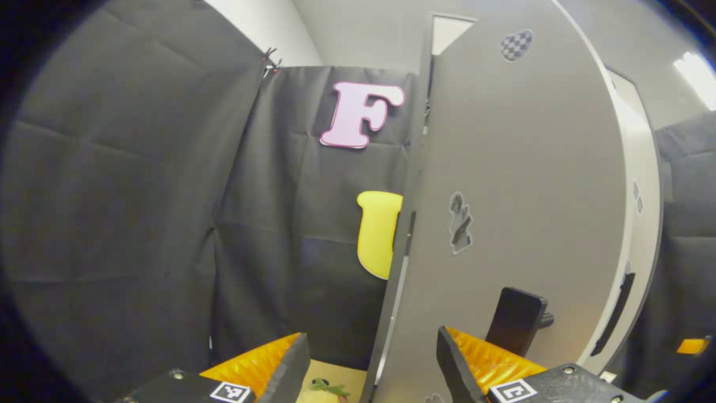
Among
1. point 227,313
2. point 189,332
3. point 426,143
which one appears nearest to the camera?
point 426,143

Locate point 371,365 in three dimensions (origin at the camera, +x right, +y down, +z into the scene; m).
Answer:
(0.016, 0.284, 0.311)

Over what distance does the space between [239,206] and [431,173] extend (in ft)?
2.524

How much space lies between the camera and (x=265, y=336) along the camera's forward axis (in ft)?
2.624

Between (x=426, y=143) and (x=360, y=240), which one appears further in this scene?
(x=360, y=240)

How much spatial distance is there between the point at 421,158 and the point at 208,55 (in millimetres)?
918

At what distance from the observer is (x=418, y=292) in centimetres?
27.9

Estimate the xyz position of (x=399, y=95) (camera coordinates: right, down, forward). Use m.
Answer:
(0.156, -0.473, 0.906)

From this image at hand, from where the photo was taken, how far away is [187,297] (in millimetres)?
654

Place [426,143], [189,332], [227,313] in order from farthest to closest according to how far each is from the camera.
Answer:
[227,313] → [189,332] → [426,143]

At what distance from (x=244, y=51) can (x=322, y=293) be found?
1.187 m

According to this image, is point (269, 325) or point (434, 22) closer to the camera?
point (434, 22)

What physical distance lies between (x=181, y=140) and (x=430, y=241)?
2.638 ft

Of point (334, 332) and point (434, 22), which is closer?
point (434, 22)

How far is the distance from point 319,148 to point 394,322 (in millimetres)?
740

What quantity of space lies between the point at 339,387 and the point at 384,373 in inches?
13.19

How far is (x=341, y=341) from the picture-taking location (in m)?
0.809

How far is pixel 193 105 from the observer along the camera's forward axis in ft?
2.205

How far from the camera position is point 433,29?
1.177 feet

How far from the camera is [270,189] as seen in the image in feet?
2.889

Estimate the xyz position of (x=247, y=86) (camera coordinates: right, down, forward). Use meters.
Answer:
(-0.485, -0.567, 0.924)

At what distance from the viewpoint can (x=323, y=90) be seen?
37.55 inches

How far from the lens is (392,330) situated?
1.027ft
